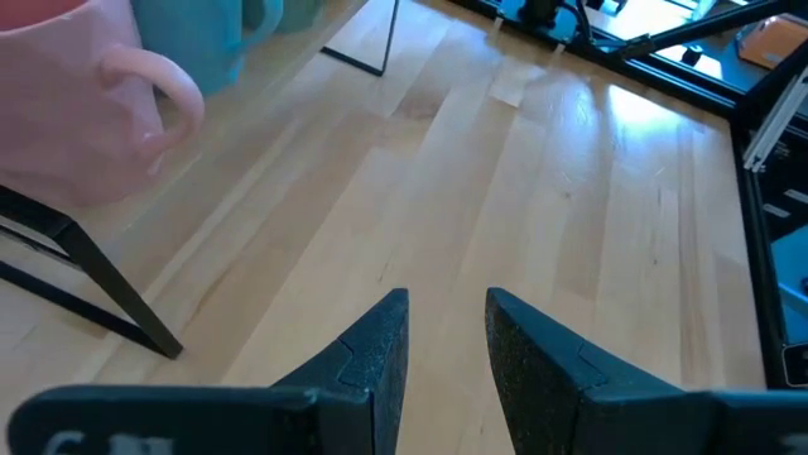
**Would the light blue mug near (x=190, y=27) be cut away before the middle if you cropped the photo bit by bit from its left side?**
yes

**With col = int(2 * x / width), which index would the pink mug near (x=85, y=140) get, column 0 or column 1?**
column 0

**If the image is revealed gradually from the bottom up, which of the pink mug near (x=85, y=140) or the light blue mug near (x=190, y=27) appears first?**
the pink mug

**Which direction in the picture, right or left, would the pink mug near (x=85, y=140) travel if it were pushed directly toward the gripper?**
right

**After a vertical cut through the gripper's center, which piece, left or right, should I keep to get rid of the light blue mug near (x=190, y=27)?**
right

